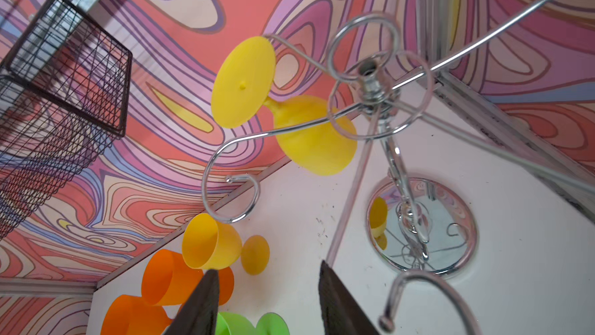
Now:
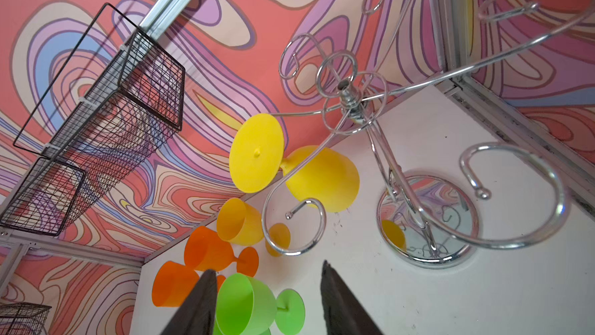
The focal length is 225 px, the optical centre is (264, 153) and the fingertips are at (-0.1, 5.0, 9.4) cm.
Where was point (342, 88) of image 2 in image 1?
[364, 73]
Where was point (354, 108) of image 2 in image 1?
[378, 103]
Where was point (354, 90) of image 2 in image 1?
[381, 76]
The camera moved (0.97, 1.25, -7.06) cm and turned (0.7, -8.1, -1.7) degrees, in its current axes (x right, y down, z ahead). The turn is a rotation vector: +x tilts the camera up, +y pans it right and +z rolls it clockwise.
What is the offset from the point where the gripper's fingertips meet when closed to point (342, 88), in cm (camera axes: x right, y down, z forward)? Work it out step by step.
Same point in image 1: (364, 73)
Lens distortion: small
With the camera's turn undone = (364, 73) rotated by (-0.7, 8.1, 1.7) degrees = (407, 74)
Parallax in x = 407 - 342 = 65 px
Pixels from centre = 407 - 264 = 143 px
Depth = (focal length * move right - pixels from centre * move ahead) / parallax = (225 * 0.97 - 143 * (-7.06)) / 65 = (218.25 - (-1009.58)) / 65 = 1227.83 / 65 = 18.9 cm
Right of the camera ≈ 6.6 cm
Down from the camera ≈ -5.1 cm
Offset = (right, down, depth) - fingertips = (6.6, -5.1, 18.9) - (-0.1, 5.0, 9.4) = (6.7, -10.1, 9.5) cm
Would closing now pinch that exact spot? no
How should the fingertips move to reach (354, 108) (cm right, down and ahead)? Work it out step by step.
Same point in image 1: (378, 103)
Lens distortion: small
With the camera's turn undone = (378, 103) rotated by (-0.7, 8.1, 1.7) degrees = (423, 106)
Parallax in x = 423 - 354 = 69 px
Pixels from centre = 423 - 264 = 159 px
Depth = (focal length * move right - pixels from centre * move ahead) / parallax = (225 * 0.97 - 159 * (-7.06)) / 69 = (218.25 - (-1122.54)) / 69 = 1340.79 / 69 = 19.4 cm
Right of the camera ≈ 7.8 cm
Down from the camera ≈ -3.6 cm
Offset = (right, down, depth) - fingertips = (7.8, -3.6, 19.4) - (-0.1, 5.0, 9.4) = (7.9, -8.6, 10.0) cm
Would closing now pinch that exact spot? no
